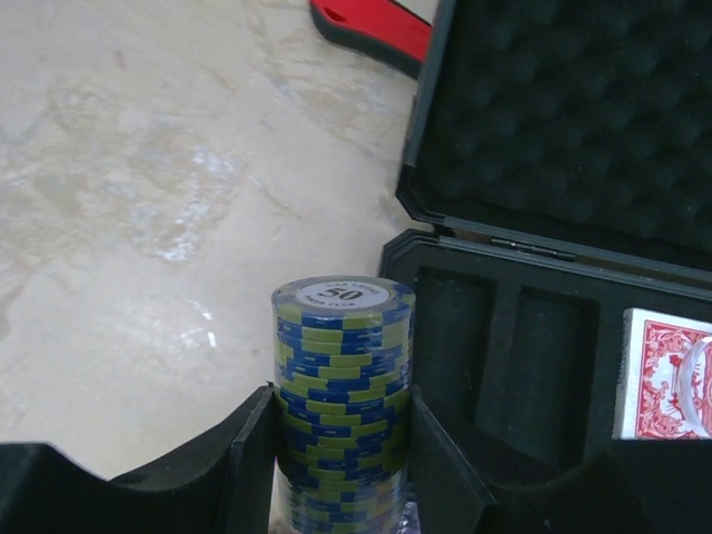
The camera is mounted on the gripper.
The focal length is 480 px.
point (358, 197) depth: 0.30 metres.
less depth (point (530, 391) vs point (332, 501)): Point (332, 501).
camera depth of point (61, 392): 0.27 metres.
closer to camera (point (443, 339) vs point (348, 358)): Point (348, 358).
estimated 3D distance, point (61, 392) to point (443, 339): 0.22 metres.
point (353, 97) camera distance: 0.31 metres.
